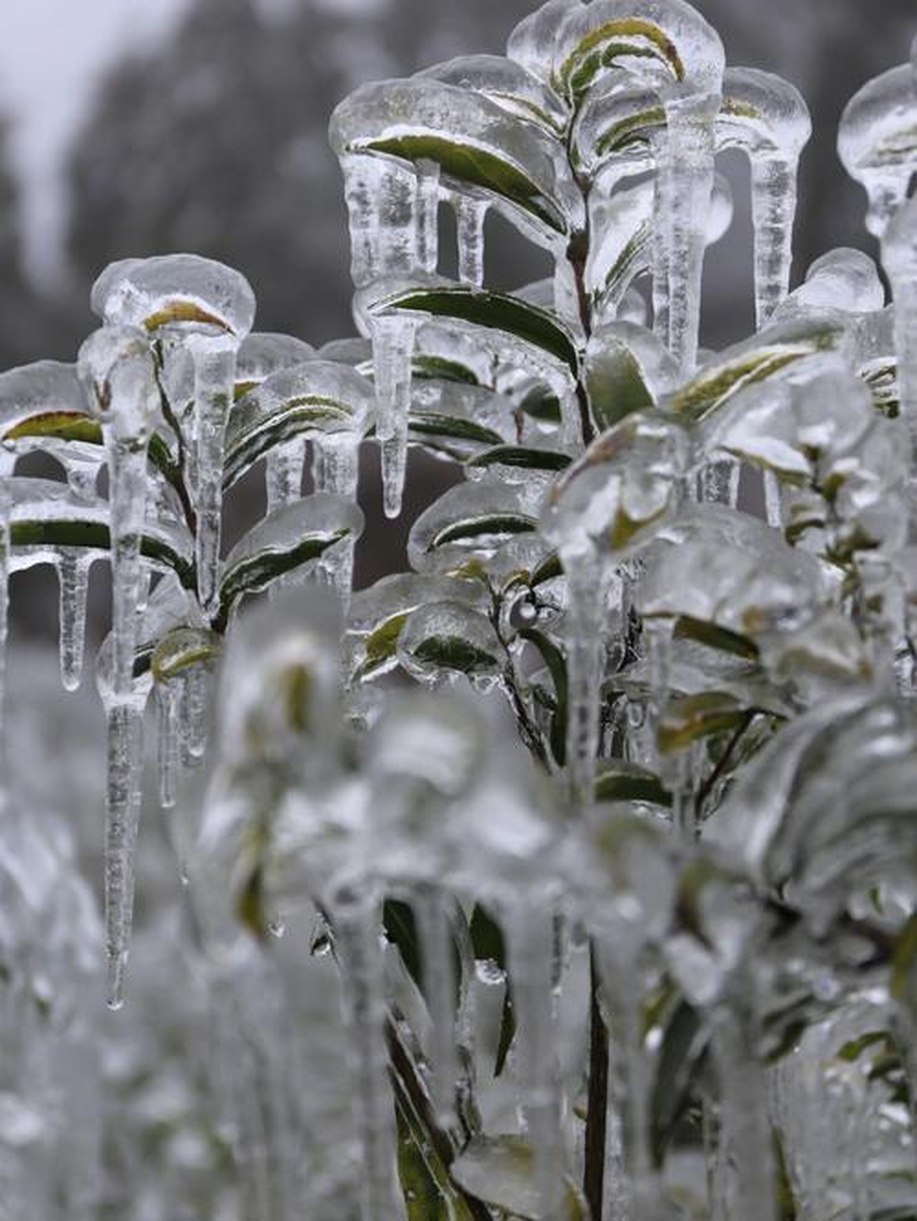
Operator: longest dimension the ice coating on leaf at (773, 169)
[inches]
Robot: 2.4
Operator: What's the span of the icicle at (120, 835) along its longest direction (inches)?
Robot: 3.0
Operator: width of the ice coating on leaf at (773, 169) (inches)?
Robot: 0.8
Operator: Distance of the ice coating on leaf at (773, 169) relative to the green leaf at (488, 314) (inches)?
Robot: 4.1
